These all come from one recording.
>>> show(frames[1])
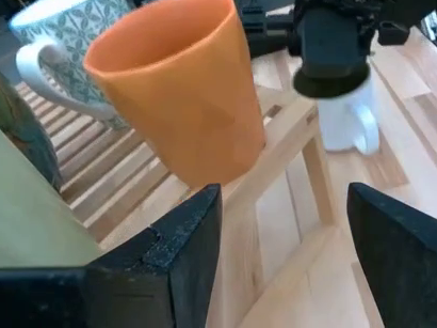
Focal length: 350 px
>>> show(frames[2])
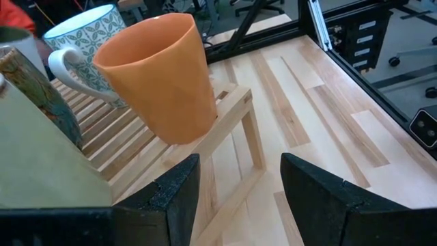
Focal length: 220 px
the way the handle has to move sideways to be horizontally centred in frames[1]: left.
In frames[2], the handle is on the left.
